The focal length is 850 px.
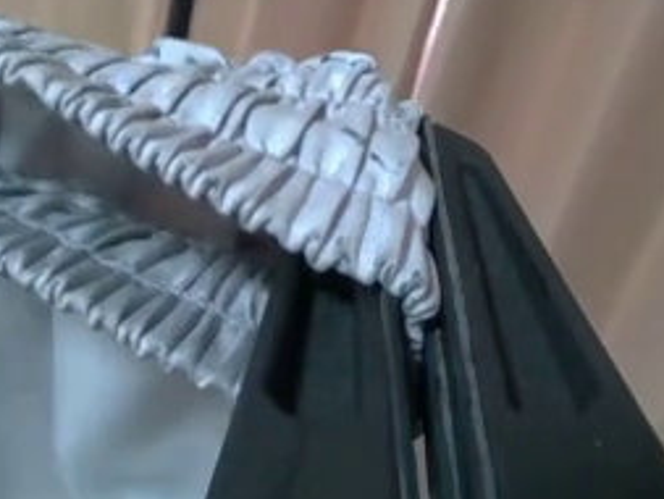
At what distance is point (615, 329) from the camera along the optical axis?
908mm

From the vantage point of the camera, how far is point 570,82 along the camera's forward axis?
80.8 centimetres

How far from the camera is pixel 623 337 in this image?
0.910 metres

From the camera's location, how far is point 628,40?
29.99 inches

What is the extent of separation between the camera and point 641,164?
31.73 inches

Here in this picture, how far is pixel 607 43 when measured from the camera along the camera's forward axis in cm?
77.3

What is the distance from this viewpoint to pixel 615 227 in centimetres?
84.8

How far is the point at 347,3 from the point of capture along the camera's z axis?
2.838 ft

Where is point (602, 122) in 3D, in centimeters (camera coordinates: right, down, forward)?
(26.0, -12.2, 80.8)

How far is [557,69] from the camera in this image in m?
0.807
